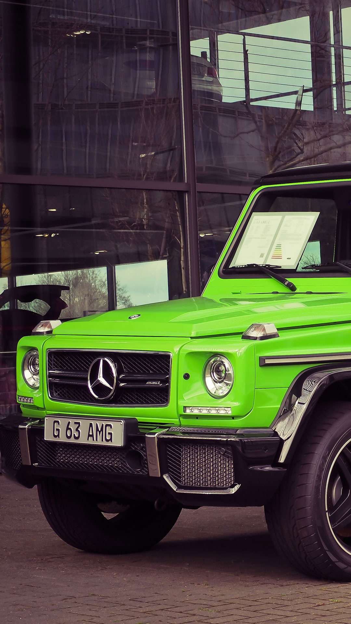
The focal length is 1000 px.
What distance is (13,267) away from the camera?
1034 cm

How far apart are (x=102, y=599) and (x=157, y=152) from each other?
7.46m

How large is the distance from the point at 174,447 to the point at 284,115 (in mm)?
8661

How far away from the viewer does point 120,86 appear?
1128 cm

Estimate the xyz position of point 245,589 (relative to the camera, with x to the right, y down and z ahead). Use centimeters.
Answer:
(35, 137, 491)

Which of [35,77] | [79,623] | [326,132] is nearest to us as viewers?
[79,623]

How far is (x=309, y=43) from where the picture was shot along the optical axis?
43.1ft

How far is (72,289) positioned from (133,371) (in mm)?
5792

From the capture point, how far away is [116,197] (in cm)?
1116

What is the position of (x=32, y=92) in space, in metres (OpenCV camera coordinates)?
(-1.53, -2.34, 10.63)

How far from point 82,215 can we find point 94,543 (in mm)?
5547

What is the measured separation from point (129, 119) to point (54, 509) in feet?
20.9

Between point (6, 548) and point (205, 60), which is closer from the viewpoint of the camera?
point (6, 548)

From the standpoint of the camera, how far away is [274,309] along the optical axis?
5195 mm

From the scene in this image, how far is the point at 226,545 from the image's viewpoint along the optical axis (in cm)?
614

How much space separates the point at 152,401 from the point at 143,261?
641cm

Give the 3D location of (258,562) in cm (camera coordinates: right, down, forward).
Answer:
(46, 140, 556)

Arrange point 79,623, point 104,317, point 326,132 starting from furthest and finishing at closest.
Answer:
point 326,132
point 104,317
point 79,623

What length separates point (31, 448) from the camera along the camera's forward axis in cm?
533

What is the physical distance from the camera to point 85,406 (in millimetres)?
5219

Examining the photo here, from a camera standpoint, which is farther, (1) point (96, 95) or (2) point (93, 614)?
(1) point (96, 95)

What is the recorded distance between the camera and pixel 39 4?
1077 cm

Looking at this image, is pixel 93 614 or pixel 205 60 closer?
pixel 93 614
